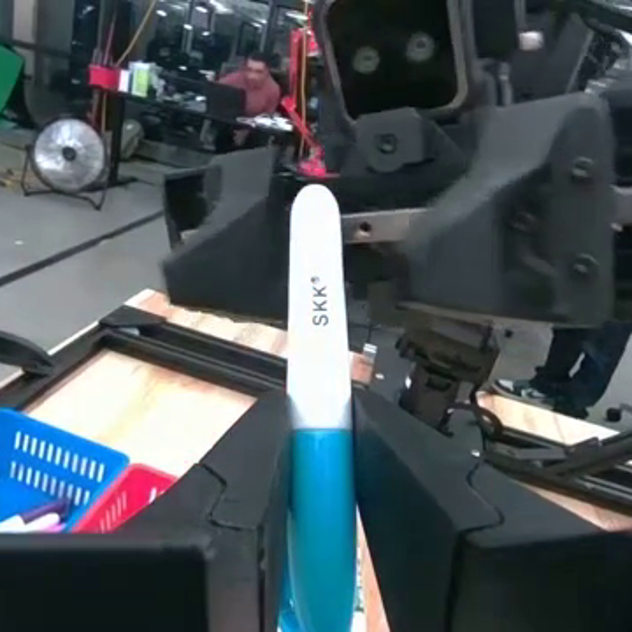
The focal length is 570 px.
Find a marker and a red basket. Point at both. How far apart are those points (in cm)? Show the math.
Marker: at (322, 518), depth ≈ 9.3 cm
Red basket: at (141, 483), depth ≈ 39.5 cm
Difference across the image ≈ 12.8 cm
Depth difference = 39.5 − 9.3 = 30.2 cm
Total distance = √(difference across the image² + depth difference²) = √(12.8² + 30.2²) = 32.8 cm
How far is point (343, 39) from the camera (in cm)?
18.8
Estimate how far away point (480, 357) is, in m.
0.53
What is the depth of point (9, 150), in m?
4.72
